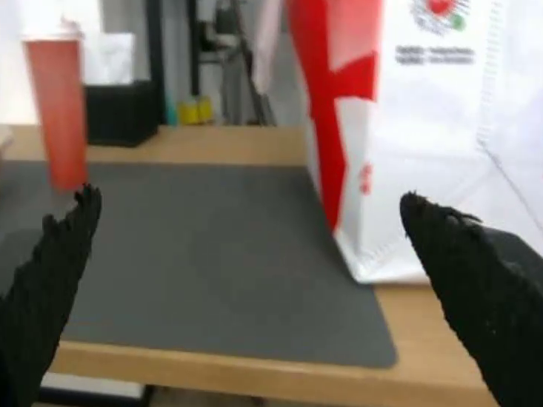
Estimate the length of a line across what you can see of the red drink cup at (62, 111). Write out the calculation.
Physical span: about 6.5 cm
Opposite edges: (39, 114), (84, 109)
Apparent span = sqrt((84 - 39)^2 + (114 - 109)^2) = 45 px
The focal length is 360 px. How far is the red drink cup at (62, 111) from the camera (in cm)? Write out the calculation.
Depth = focal length * physical span / apparent span = 360 * 6.5 / 45 = 52.0 cm
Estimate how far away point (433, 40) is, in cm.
29.7
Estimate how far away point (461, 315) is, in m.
0.099
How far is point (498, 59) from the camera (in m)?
0.290
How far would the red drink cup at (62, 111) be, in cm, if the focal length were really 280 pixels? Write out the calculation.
Depth = focal length * physical span / apparent span = 280 * 6.5 / 45 = 40.4 cm
